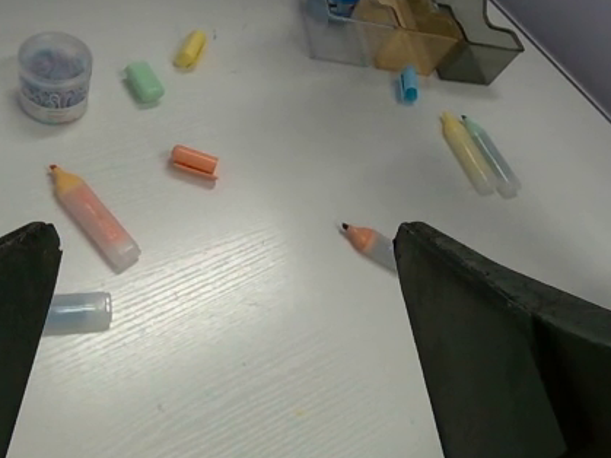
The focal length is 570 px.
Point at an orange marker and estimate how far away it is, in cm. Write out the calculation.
Location: (86, 209)
Opposite edges: (50, 166), (132, 263)
Size in the image = sqrt((132 - 50)^2 + (263 - 166)^2) = 127 px
Actual size: about 10.3 cm
Distance = focal length * actual size / size in the image = 570 * 10.3 / 127 = 46.2 cm
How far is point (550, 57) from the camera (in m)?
0.774
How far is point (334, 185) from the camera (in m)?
0.531
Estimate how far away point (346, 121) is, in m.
0.585
